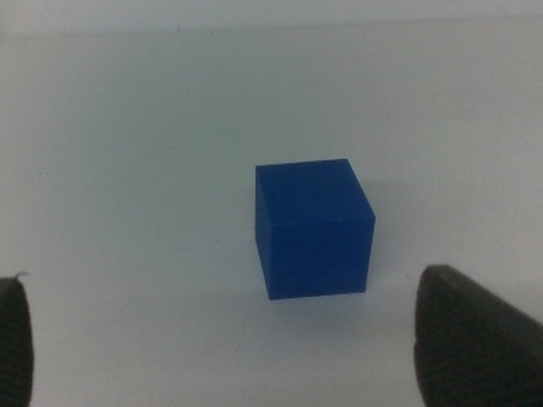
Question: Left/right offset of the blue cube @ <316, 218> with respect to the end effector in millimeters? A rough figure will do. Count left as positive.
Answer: -49

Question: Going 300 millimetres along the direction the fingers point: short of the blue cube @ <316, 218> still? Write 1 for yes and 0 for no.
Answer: 0

